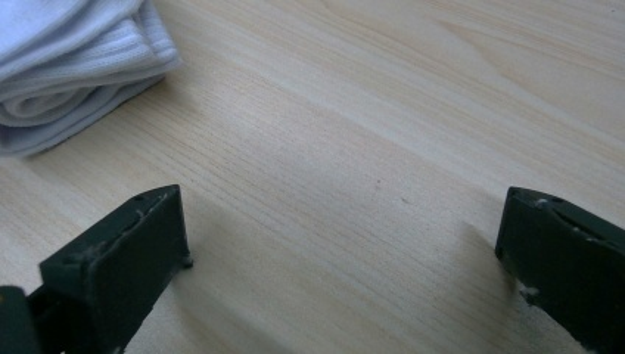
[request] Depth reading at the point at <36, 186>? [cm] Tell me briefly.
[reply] Roughly 10.7 cm.
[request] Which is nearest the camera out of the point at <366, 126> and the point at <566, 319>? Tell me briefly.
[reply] The point at <566, 319> is closest.
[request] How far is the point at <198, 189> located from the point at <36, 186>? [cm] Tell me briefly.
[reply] 5.5 cm or so.
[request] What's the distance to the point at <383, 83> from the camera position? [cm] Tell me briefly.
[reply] Around 12.8 cm.
